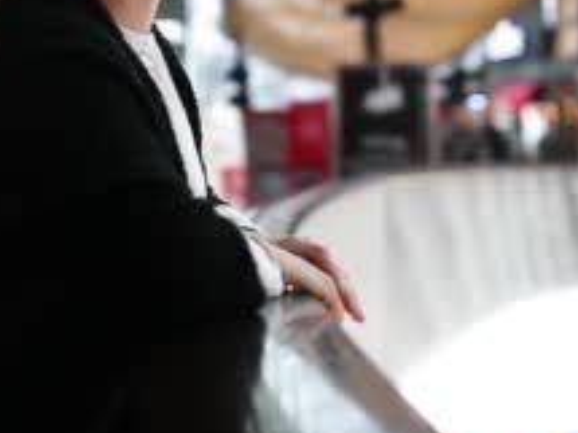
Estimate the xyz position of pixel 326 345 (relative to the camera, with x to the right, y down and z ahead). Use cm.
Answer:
(5, 17, 223)

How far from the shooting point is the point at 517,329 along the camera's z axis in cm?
2679

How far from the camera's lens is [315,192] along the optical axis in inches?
424

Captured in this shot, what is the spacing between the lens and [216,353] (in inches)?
76.5

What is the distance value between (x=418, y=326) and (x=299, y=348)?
57.5 ft

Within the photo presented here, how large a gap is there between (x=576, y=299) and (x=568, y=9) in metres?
48.9

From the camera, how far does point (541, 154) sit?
4610 cm

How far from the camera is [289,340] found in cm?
212

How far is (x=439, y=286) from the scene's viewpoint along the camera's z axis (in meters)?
21.3

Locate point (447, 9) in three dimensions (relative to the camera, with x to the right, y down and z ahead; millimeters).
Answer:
(5931, -7760, 62337)

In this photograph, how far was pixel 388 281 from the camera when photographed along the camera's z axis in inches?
710

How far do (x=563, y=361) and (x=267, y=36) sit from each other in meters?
49.8

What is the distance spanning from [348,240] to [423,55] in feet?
192

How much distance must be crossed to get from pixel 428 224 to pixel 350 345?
18.5 metres

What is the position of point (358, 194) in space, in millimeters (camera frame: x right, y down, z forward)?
(609, -190, 14569)

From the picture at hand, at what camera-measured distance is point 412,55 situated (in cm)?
7035

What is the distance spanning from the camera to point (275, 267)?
225 cm

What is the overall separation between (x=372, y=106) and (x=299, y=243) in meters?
26.5
